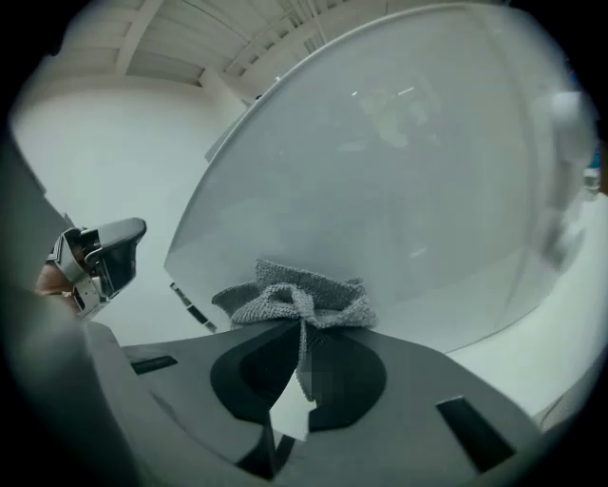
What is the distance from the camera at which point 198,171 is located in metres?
0.808

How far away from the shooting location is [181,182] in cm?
69.1

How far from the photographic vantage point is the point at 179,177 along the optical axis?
0.681 meters
